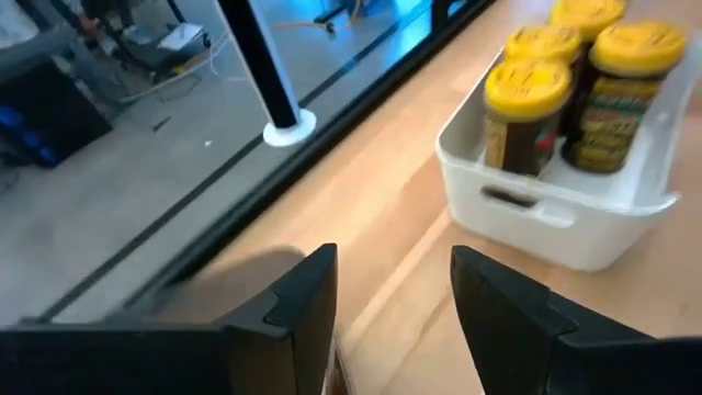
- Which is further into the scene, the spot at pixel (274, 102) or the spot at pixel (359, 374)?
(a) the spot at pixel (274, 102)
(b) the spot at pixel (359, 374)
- a
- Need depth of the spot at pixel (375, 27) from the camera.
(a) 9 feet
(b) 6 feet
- a
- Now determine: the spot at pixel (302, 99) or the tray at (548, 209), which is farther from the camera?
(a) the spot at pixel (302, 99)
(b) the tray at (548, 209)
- a
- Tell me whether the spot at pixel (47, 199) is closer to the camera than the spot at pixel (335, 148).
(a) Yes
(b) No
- b
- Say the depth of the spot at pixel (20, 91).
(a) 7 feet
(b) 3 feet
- a
